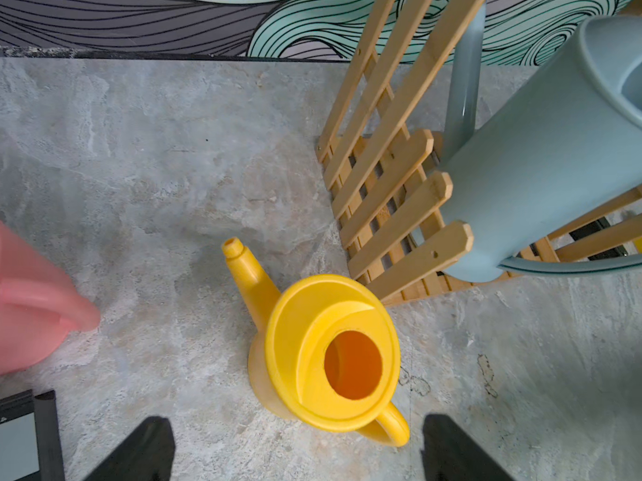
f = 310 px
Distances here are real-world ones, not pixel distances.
Prompt: Estimate the distance that separates pixel <341, 193> and pixel <377, 363>. Round it.
Response: 22 cm

Prompt: depth of pixel <341, 193>
Round it.
Response: 37 cm

Prompt: What is the Euclidean distance between pixel <343, 93> and pixel <573, 464>? Round it.
Response: 45 cm

